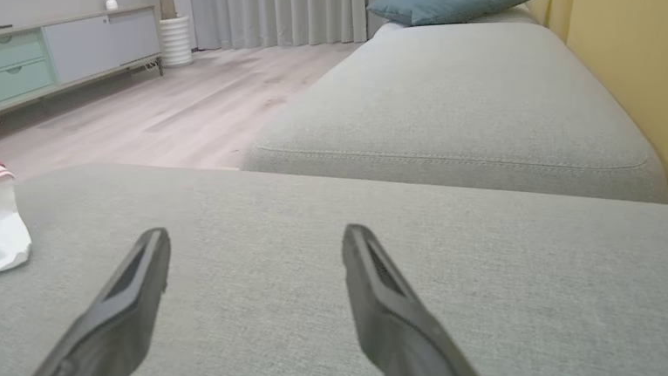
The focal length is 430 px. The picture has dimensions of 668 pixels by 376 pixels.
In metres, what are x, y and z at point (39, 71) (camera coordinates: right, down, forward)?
(-1.580, -0.639, 2.093)

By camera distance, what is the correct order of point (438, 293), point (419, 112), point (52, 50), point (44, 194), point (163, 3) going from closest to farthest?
point (438, 293)
point (44, 194)
point (419, 112)
point (52, 50)
point (163, 3)

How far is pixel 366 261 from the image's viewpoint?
9.7 cm

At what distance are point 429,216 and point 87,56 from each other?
268.5 centimetres

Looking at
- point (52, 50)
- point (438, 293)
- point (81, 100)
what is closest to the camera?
point (438, 293)

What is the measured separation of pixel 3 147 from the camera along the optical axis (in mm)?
1797

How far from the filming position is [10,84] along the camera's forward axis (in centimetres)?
194.3

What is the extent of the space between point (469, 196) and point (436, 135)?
0.233m

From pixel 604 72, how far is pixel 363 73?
18.37 inches

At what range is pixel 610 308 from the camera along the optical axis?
0.849ft

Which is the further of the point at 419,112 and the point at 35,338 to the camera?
the point at 419,112

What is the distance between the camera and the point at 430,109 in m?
0.674

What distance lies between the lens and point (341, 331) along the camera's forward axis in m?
0.242

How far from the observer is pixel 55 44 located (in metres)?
2.164

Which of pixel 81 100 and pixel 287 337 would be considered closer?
pixel 287 337

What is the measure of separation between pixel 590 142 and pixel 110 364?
0.625 meters

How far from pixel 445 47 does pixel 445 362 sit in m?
1.107

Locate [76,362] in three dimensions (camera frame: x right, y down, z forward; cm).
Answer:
(-4.3, 2.9, 6.4)

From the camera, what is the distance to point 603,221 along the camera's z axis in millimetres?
355

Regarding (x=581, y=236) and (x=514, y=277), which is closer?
(x=514, y=277)

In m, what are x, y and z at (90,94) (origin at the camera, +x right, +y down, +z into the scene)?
(-1.631, -0.639, 2.676)

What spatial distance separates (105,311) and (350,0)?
387.2 centimetres

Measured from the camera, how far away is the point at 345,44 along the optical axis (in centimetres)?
362.6
